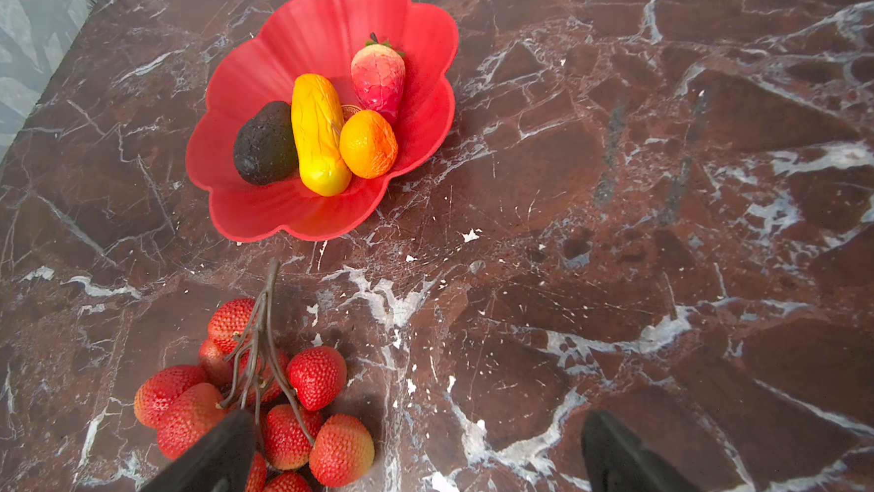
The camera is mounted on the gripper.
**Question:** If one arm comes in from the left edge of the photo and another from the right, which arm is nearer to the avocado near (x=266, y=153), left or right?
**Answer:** Left.

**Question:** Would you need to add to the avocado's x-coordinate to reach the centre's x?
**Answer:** Yes.

